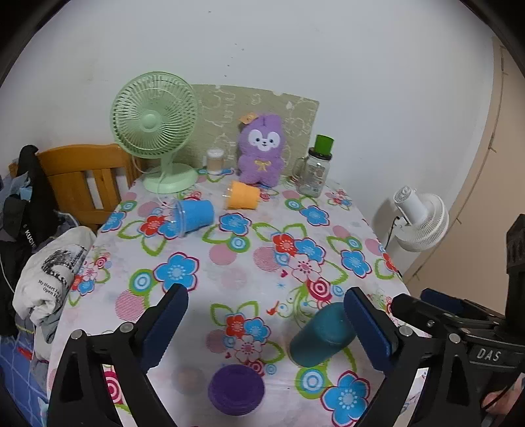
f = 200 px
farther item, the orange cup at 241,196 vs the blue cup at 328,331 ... the orange cup
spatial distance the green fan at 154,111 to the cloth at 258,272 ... 39.9 cm
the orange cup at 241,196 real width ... 8.2 cm
